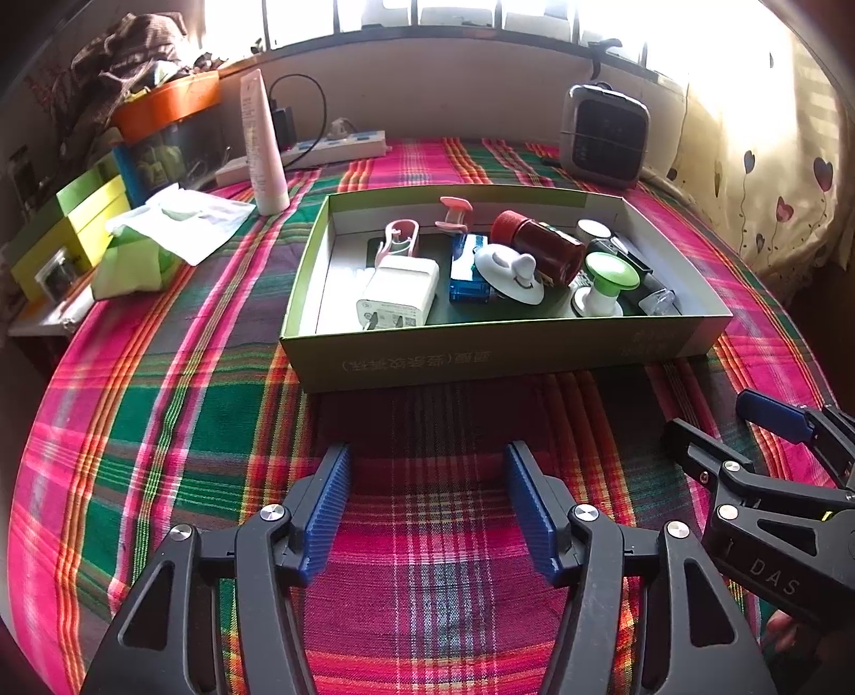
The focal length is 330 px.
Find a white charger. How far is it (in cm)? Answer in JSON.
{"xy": [399, 293], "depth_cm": 15.2}
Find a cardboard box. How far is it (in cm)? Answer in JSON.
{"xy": [503, 339], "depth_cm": 12.5}
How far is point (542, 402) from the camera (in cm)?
13.9
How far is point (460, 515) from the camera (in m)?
0.11
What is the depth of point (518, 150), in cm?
41.8
